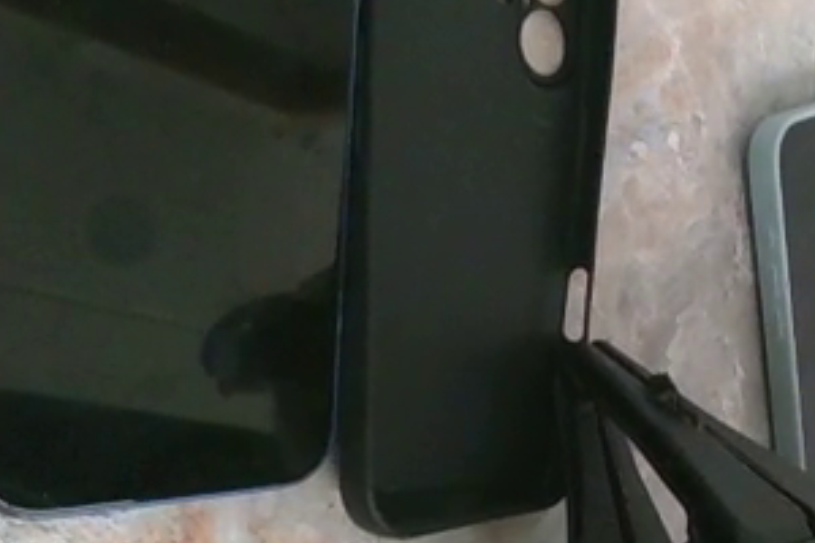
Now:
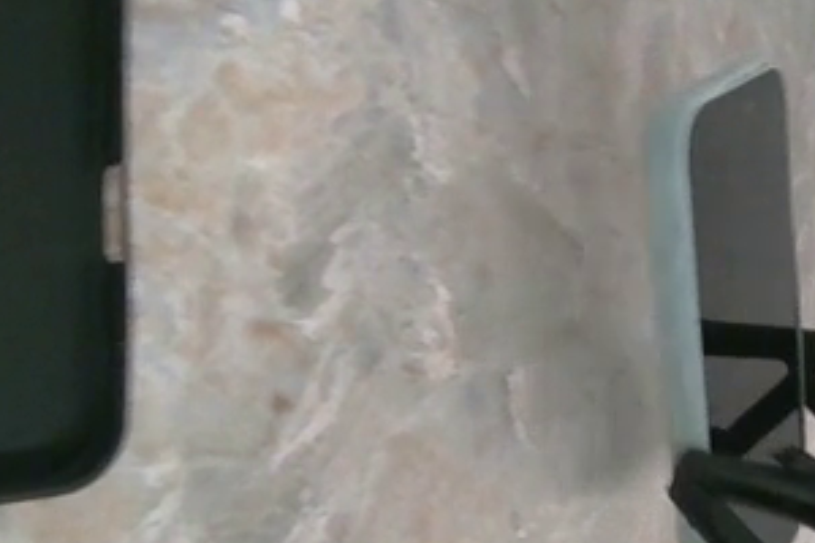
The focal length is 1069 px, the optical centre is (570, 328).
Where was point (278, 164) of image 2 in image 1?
[652, 258]
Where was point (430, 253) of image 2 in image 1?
[736, 339]
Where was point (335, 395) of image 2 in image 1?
hidden
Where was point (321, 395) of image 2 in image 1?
hidden
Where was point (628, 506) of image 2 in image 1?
out of view
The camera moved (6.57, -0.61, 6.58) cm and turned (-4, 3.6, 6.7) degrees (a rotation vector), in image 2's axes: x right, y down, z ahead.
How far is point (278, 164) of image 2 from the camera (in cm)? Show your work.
Match in image 1: (652, 258)
Lens distortion: small
With the camera's turn undone = (652, 258) rotated by (4, -3.6, -6.7) degrees = (572, 178)
Disparity in x = 572 - 278 = 294 px
Pixels from centre = 572 - 570 = 2 px
Depth = (focal length × move right - pixels from centre × move ahead) / disparity = (1069 × 6.57 - 2 × 6.58) / 294 = (7023.33 - 13.16) / 294 = 7010.17 / 294 = 23.8 cm
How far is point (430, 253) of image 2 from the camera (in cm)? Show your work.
Match in image 1: (736, 339)
Lens distortion: small
With the camera's turn undone = (736, 339) rotated by (4, -3.6, -6.7) degrees = (664, 249)
Disparity in x = 664 - 430 = 234 px
Pixels from centre = 664 - 570 = 94 px
Depth = (focal length × move right - pixels from centre × move ahead) / disparity = (1069 × 6.57 - 94 × 6.58) / 234 = (7023.33 - 618.52) / 234 = 6404.81 / 234 = 27.4 cm
